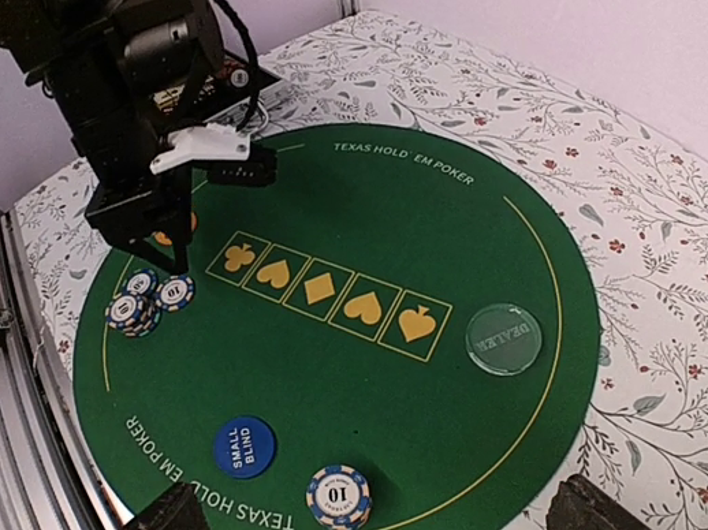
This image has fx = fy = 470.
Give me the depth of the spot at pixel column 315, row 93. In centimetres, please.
60.9 centimetres
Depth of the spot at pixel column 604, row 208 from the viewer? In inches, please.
16.9 inches
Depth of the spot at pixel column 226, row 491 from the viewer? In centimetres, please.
30.1 centimetres
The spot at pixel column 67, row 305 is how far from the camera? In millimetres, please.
426 millimetres
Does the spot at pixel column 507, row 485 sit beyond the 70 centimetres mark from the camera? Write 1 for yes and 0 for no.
0
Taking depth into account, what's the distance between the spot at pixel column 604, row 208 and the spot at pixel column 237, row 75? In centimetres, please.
50.9 centimetres
